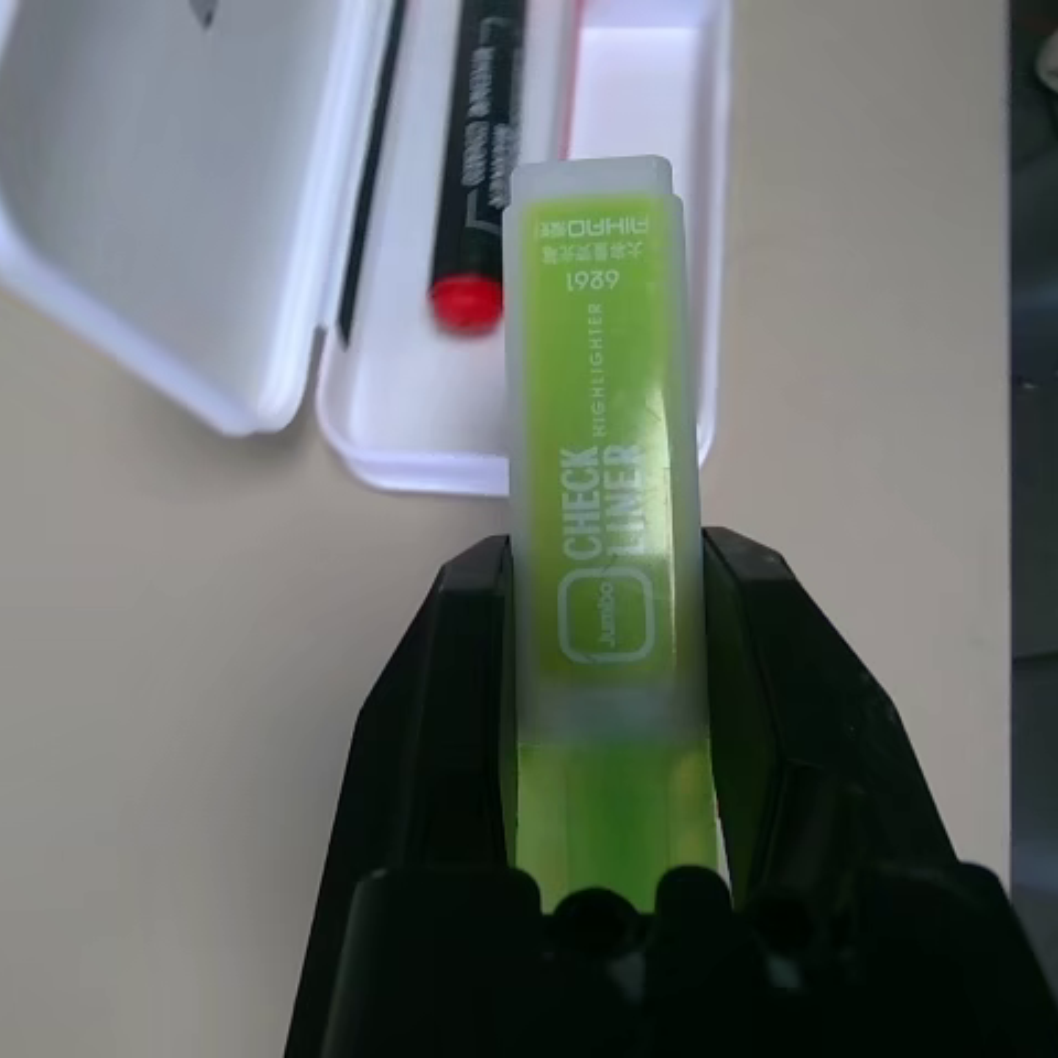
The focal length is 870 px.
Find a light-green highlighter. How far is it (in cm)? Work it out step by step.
Pixel: (616, 805)
Edge pixels: (512, 535), (699, 532)
Size in the image = sqrt((699 - 512)^2 + (535 - 532)^2) = 187 px
Real size ≈ 2.4 cm
Distance = focal length * real size / size in the image = 870 * 2.4 / 187 = 11.2 cm
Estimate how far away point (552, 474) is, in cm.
11.2
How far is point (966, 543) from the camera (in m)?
0.179
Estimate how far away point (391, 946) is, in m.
0.060
